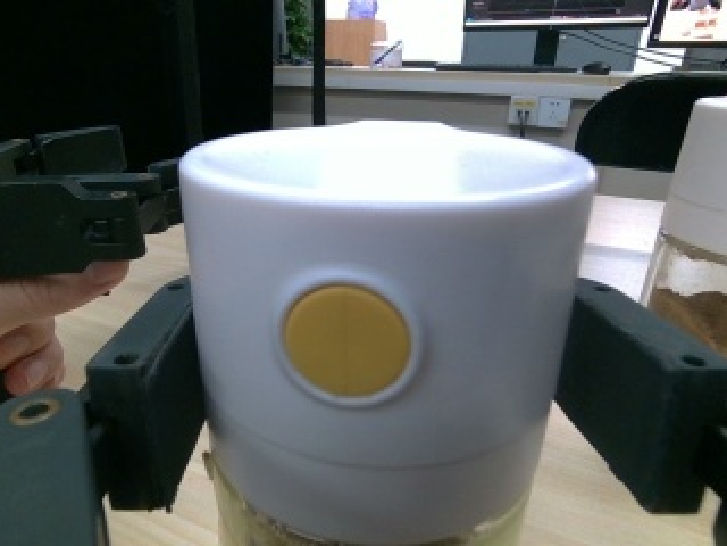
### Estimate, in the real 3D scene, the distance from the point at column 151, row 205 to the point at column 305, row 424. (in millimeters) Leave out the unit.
119

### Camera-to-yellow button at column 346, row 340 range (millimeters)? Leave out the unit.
59

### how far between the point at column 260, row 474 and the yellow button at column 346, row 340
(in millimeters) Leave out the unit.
29

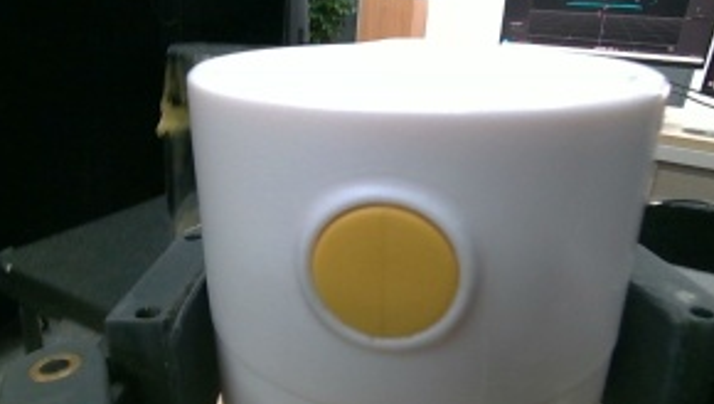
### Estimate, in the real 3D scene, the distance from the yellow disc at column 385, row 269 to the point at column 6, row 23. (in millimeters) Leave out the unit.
1426

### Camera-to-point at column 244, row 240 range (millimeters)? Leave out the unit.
62

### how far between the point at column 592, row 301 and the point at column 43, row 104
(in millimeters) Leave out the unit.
1489

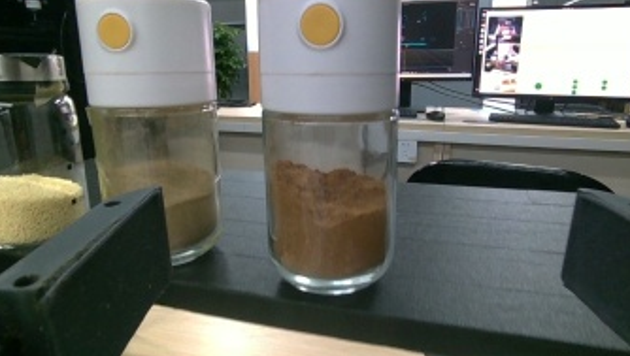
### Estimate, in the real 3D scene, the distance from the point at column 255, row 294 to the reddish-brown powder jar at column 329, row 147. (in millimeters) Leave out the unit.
77

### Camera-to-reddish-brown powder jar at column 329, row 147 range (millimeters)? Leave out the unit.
157

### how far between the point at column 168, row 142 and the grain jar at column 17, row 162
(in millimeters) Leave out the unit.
100

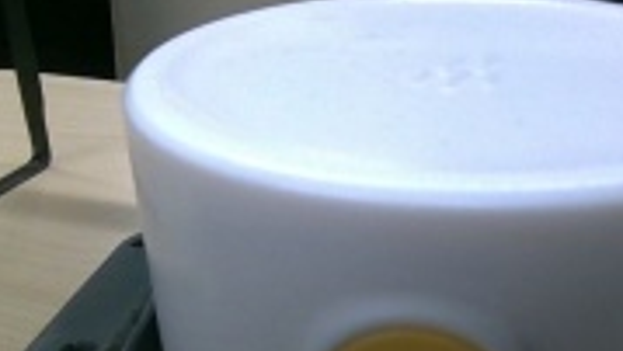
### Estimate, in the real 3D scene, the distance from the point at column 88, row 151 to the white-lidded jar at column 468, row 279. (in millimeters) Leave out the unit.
449

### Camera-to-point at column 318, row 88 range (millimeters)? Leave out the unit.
67

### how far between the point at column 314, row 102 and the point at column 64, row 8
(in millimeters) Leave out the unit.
1437

